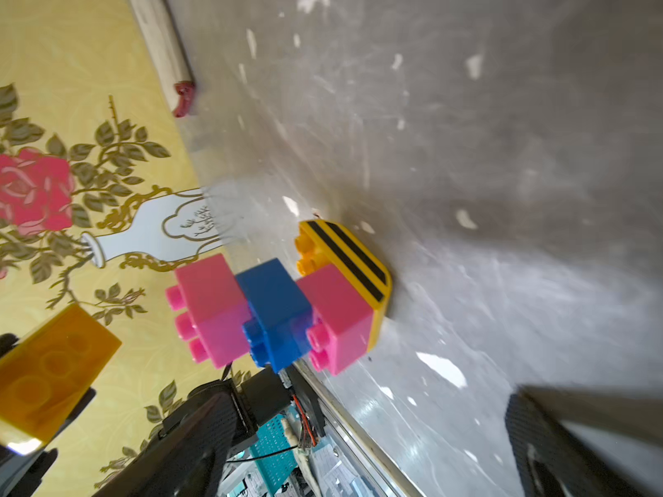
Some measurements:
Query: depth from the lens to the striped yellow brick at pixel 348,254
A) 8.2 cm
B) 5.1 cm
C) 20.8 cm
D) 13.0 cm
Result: D
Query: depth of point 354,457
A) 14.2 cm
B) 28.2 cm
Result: B
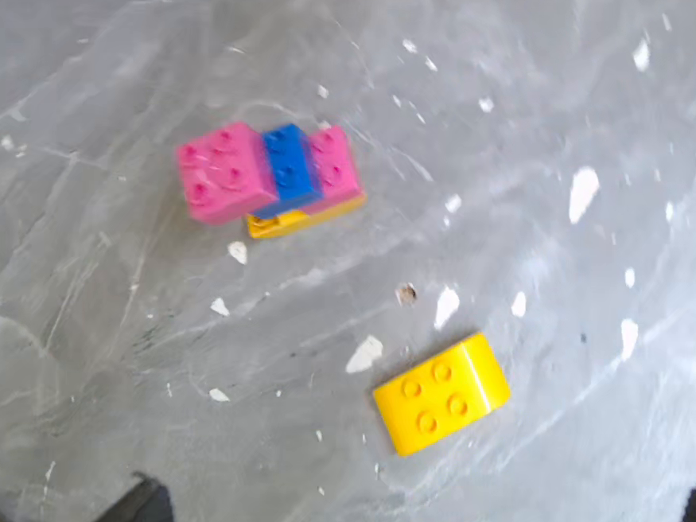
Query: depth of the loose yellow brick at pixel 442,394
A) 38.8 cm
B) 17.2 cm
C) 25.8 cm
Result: C
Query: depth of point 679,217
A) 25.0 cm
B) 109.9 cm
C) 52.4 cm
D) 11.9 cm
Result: A
